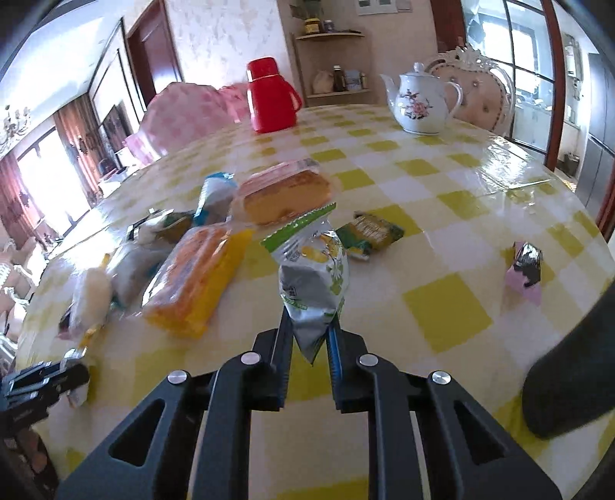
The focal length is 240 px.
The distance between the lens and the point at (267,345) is 0.087 m.
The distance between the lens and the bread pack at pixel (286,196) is 0.238 m.
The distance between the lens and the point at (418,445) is 0.087 m.
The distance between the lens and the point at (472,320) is 0.134 m.
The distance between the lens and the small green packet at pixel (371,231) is 0.191 m.
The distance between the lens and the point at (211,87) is 1.087 m.
